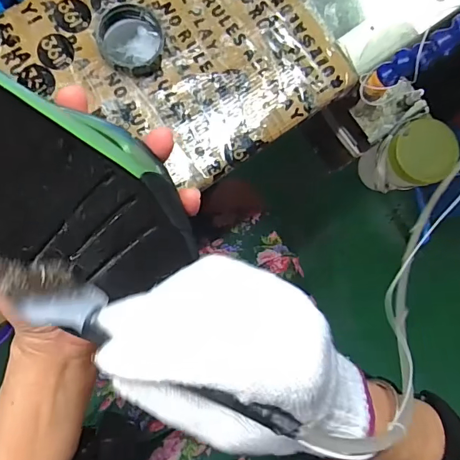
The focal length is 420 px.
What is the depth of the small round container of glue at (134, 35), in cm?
40.8
